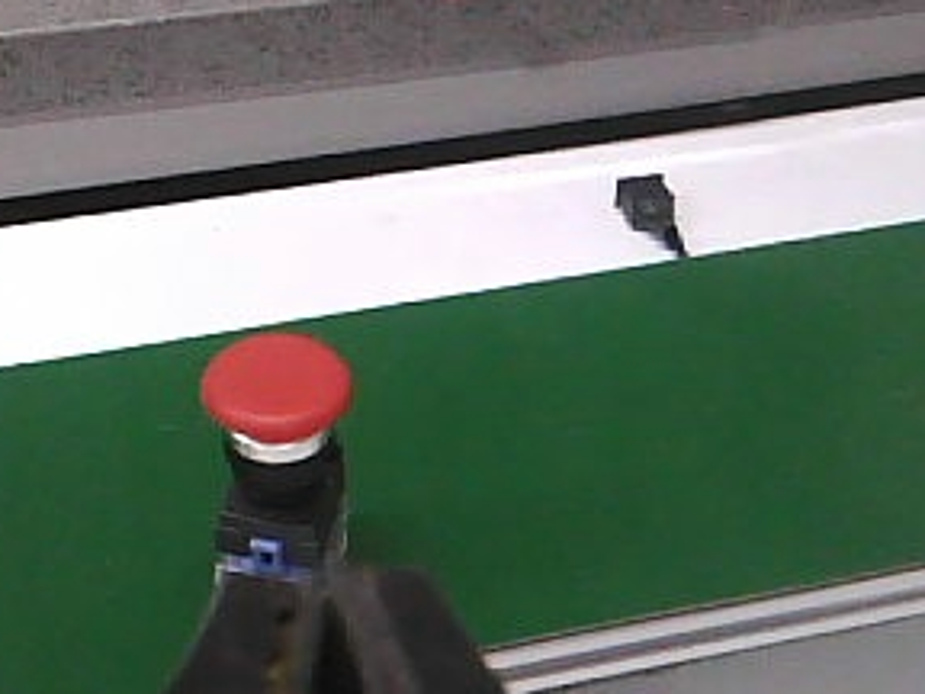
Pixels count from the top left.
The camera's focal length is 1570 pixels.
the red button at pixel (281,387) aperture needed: 4 cm
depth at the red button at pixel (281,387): 40 cm
